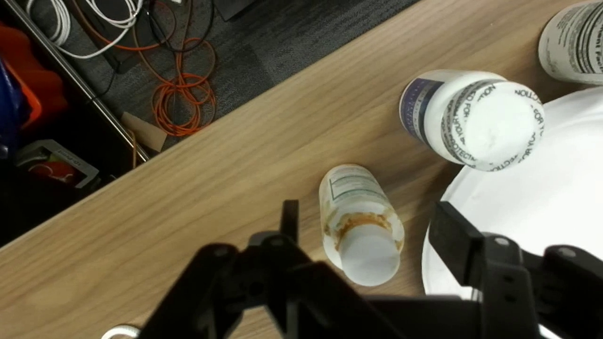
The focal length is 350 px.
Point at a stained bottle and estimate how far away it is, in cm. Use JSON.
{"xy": [360, 226], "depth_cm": 16.3}
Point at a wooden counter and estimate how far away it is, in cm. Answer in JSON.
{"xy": [188, 226], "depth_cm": 26.2}
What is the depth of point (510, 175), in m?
0.225
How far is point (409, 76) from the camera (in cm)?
22.5
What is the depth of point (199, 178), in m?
0.250
